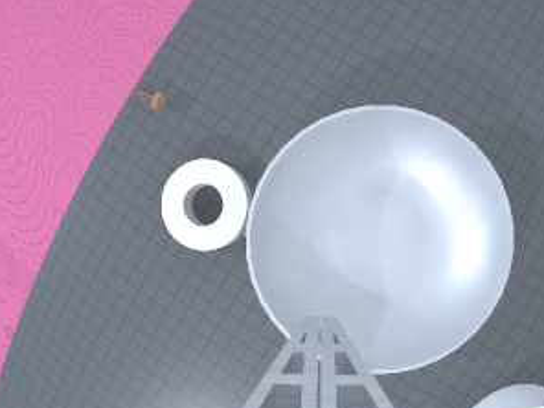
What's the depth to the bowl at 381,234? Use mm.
319 millimetres.
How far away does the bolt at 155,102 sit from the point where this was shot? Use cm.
34.1 centimetres.
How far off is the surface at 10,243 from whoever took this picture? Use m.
1.328 metres.
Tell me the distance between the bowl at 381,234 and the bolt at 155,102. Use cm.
20.6 centimetres.
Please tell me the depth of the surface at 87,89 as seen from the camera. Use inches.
50.5 inches.
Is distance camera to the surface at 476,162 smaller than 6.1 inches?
No.
